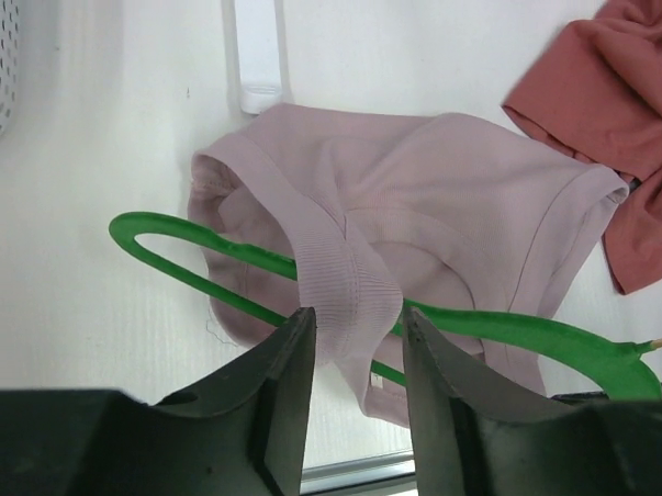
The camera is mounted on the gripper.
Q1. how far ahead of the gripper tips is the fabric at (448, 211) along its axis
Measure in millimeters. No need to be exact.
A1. 149

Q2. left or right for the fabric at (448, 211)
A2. right

